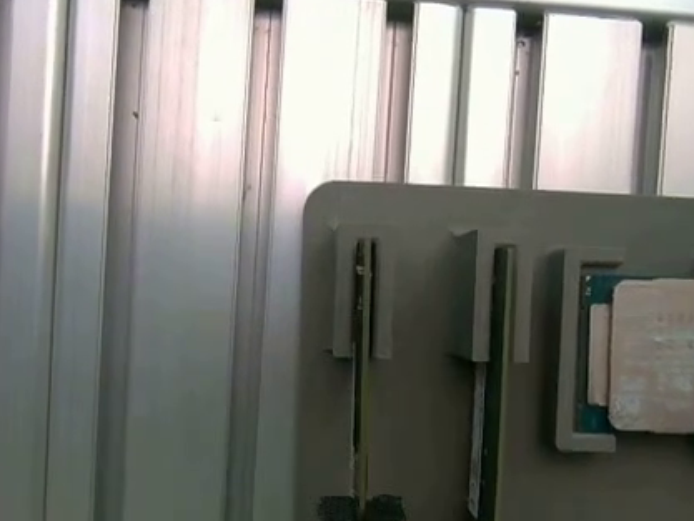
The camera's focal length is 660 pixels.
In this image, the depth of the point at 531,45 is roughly 210 mm.
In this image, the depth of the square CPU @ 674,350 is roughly 184 mm.
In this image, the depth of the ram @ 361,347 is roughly 171 mm.
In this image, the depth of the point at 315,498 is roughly 190 mm.
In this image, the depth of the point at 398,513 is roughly 140 mm.
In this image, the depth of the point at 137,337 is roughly 195 mm.
